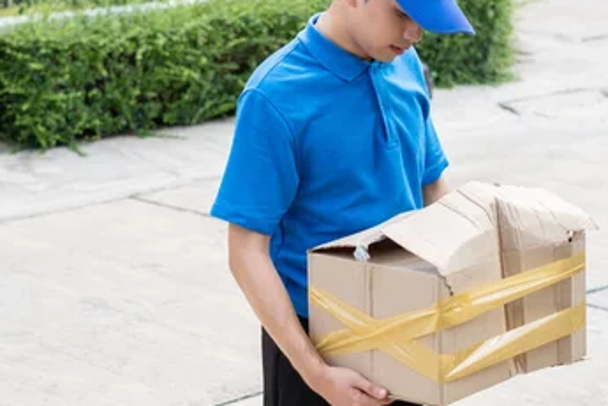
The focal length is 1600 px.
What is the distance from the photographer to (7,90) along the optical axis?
892 centimetres

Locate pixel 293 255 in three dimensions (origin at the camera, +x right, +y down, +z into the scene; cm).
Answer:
(-2, 10, 318)

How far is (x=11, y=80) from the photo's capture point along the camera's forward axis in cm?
897

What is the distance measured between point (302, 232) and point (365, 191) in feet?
0.49

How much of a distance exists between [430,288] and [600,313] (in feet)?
11.8

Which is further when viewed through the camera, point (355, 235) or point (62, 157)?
point (62, 157)

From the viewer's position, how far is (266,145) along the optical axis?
3.03m

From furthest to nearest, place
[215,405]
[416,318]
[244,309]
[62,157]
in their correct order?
[62,157] → [244,309] → [215,405] → [416,318]

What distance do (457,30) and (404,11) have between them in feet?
0.35

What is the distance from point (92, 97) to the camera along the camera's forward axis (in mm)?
9132

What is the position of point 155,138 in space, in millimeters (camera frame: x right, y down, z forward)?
(-874, -380, 9414)

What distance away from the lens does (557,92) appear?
1105 centimetres

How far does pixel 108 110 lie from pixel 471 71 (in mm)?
3074

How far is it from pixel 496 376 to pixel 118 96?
639 centimetres

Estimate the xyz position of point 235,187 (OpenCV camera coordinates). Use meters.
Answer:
(-0.13, -0.03, 3.04)

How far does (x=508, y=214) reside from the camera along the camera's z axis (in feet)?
9.96

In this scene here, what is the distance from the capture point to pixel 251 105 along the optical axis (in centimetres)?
305

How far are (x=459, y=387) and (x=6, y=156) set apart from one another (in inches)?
248

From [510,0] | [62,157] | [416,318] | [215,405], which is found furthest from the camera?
[510,0]

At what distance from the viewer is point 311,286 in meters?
3.02

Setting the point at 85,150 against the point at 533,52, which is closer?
the point at 85,150

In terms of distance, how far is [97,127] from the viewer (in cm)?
918

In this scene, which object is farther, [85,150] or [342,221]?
[85,150]
